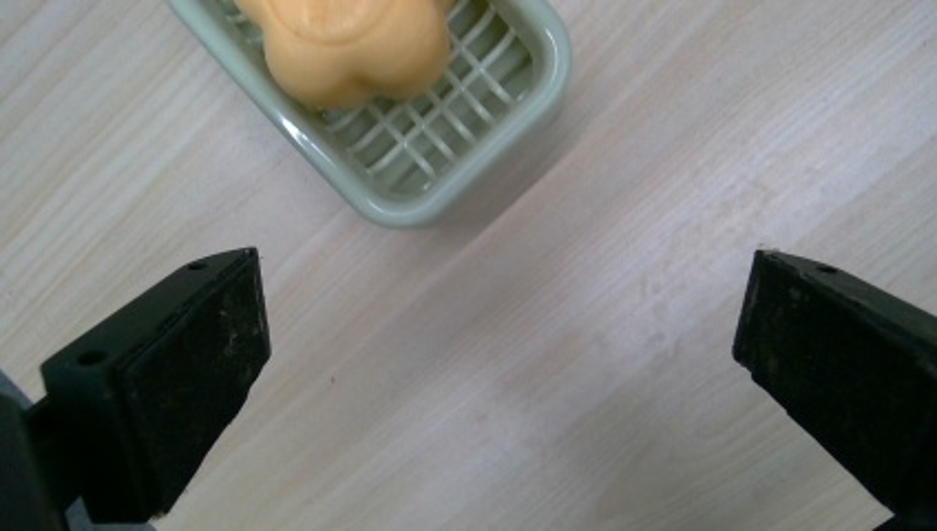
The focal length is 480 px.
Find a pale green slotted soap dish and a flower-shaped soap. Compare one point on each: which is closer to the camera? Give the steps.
Pale green slotted soap dish: at (401, 153), depth ≈ 17.4 cm
Flower-shaped soap: at (352, 49), depth ≈ 12.7 cm
Depths: 12.7 < 17.4
Closer to the camera: flower-shaped soap
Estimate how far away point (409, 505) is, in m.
0.201
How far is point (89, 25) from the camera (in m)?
0.186
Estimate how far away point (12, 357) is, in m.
0.207
